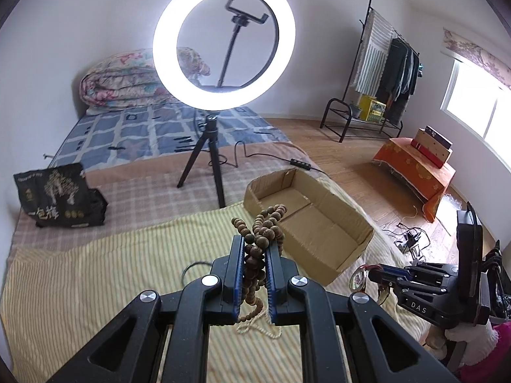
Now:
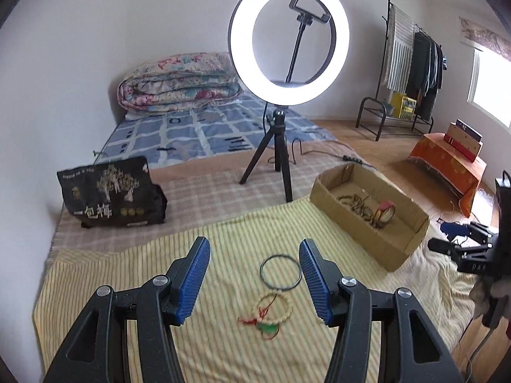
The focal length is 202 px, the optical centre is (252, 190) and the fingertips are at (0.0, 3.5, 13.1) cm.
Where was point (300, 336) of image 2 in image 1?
[216, 343]
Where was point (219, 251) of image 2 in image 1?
[146, 254]
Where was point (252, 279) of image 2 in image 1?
[173, 284]
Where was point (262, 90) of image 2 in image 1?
[189, 96]
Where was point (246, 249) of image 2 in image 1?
[171, 253]
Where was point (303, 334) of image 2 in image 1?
[219, 341]
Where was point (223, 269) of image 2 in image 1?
[149, 273]
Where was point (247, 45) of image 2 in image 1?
[172, 51]
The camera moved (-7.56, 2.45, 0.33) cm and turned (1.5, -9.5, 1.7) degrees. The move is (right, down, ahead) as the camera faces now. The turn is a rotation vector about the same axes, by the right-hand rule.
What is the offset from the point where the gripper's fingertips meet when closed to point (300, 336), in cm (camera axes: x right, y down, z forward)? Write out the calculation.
Same point in image 1: (216, 343)
Lens distortion: too large to triangulate
Depth by eye ≈ 22.4 cm
Right of the camera ≈ 6.7 cm
Down from the camera ≈ 20.6 cm
Offset = (right, down, depth) - fingertips = (6.7, 20.6, 22.4) - (0.0, 3.5, 13.1) = (6.7, 17.1, 9.3) cm
Between the fingers? no
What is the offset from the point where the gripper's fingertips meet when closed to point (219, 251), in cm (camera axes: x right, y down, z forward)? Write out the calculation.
Same point in image 1: (146, 254)
Lens distortion: too large to triangulate
Depth by eye ≈ 33.7 cm
Right of the camera ≈ -5.9 cm
Down from the camera ≈ 10.6 cm
Offset = (right, down, depth) - fingertips = (-5.9, 10.6, 33.7) - (0.0, 3.5, 13.1) = (-5.9, 7.1, 20.6) cm
Between the fingers? no
